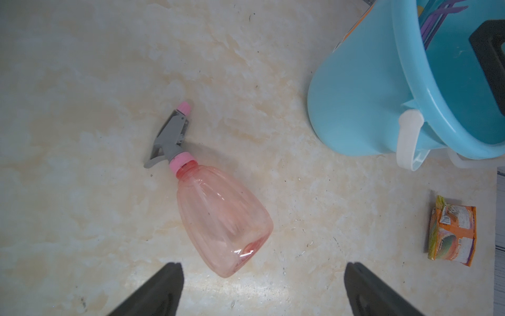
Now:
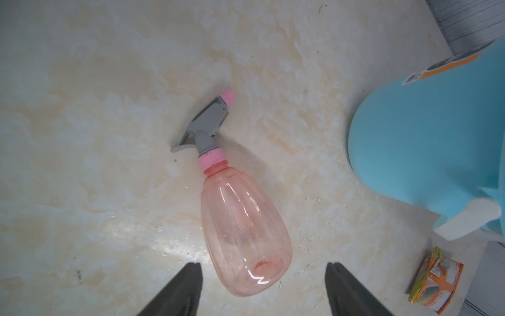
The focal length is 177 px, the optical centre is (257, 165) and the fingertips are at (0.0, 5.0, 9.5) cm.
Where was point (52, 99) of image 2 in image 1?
[35, 150]
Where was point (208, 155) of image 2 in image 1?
[176, 159]
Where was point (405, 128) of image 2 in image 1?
[342, 84]
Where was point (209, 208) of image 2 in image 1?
[188, 208]
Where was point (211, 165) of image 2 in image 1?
[180, 167]
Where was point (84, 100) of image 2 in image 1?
[62, 144]
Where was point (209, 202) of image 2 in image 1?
[186, 202]
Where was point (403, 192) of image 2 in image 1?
[363, 140]
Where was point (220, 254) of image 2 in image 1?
[208, 249]
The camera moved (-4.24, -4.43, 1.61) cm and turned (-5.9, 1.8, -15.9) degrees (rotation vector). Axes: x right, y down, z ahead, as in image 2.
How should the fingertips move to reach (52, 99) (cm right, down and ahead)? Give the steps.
Same point in image 1: (35, 150)
Lens distortion: small, but non-square pixels can throw off triangulation
Depth by eye ≈ 16.1 cm
Right of the camera ≈ -18.7 cm
Down from the camera ≈ -5.7 cm
Offset = (right, down, depth) - fingertips = (-18.7, -5.7, 16.1) - (0.0, 5.0, 9.5) = (-18.7, -10.7, 6.6) cm
Between the fingers? no
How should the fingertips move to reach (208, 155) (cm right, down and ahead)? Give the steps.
Same point in image 1: (176, 159)
Lens distortion: small
Corrected for the turn = (176, 159) rotated by (5.9, -1.8, 15.9) degrees = (175, 117)
Disparity in y = 117 - 155 = -38 px
Pixels from centre = 117 - 165 = -48 px
Depth = (focal length · move down - pixels from centre · move ahead) / disparity = (177 · (-4.43) - (-48) · 1.61) / (-38) = (-784.11 - (-77.28)) / (-38) = -706.83 / (-38) = 18.6 cm
Right of the camera = (x - centre x) · depth / focal length = (208 - 257) · 18.6 / 177 = -5.1 cm
Down from the camera = (y - centre y) · depth / focal length = (155 - 165) · 18.6 / 177 = -1.1 cm
Offset = (right, down, depth) - fingertips = (-5.1, -1.1, 18.6) - (0.0, 5.0, 9.5) = (-5.1, -6.1, 9.1) cm
Between the fingers? no
